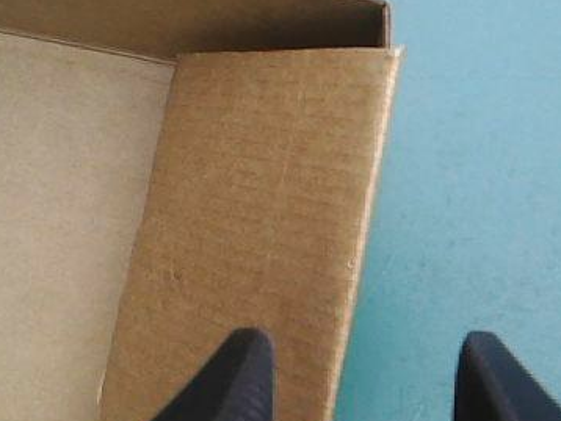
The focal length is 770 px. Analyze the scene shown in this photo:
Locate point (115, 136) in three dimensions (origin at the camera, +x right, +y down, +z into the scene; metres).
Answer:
(-0.061, -0.028, 0.295)

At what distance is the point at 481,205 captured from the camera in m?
0.289

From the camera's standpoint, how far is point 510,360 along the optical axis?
10.6 cm

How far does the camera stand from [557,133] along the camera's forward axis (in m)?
0.288

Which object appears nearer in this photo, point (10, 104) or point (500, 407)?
point (500, 407)

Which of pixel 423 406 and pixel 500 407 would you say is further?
pixel 423 406

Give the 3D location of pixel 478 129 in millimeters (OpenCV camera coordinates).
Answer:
(76, -31, 290)

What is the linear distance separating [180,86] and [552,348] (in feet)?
0.550

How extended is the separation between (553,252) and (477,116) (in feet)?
0.195

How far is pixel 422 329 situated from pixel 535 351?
4.3 centimetres

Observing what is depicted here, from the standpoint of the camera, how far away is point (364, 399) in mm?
288

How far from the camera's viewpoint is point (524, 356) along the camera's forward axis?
0.937ft

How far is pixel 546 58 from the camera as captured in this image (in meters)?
0.290

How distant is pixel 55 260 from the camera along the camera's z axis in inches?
11.61

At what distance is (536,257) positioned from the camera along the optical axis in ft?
0.941

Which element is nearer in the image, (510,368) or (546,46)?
(510,368)

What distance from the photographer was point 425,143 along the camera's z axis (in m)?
0.291

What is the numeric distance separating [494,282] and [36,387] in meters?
0.172

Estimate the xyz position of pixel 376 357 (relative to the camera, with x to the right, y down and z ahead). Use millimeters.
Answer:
(36, 55, 288)

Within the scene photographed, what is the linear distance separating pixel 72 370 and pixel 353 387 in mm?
102

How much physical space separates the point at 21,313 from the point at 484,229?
0.174 m
